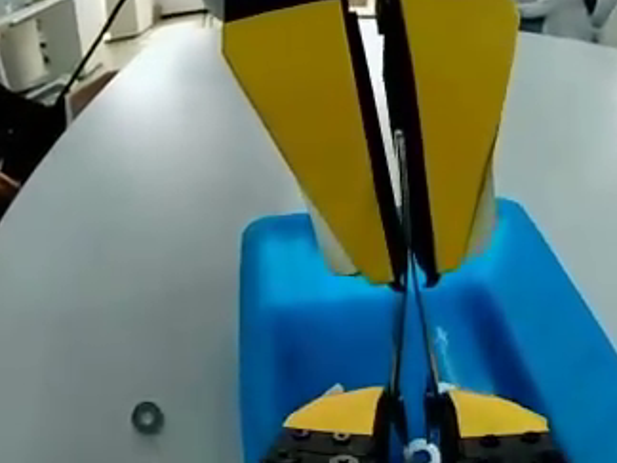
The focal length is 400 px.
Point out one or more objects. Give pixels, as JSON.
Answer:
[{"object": "single tweezers", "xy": [397, 347]}]

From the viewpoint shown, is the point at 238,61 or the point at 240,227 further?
the point at 240,227

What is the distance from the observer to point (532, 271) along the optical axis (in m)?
0.149

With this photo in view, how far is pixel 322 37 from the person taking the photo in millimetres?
60

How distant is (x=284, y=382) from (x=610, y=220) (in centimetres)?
23.8

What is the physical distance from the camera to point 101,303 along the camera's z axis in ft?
0.669

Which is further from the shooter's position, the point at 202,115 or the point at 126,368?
the point at 202,115

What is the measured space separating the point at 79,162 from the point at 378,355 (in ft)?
0.988

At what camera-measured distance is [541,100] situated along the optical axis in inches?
14.71

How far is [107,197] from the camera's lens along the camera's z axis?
0.906 ft

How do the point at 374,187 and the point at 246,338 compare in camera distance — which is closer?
the point at 374,187

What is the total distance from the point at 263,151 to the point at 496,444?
26.8cm

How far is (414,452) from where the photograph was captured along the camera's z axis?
132 mm

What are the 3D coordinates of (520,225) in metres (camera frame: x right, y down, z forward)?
(0.091, -0.002, 0.158)

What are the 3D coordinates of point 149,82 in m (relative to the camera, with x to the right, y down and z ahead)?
(-0.203, -0.171, 0.443)

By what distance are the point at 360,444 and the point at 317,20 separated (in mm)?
82

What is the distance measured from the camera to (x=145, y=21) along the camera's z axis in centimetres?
346.5

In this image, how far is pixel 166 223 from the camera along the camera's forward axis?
0.820 feet
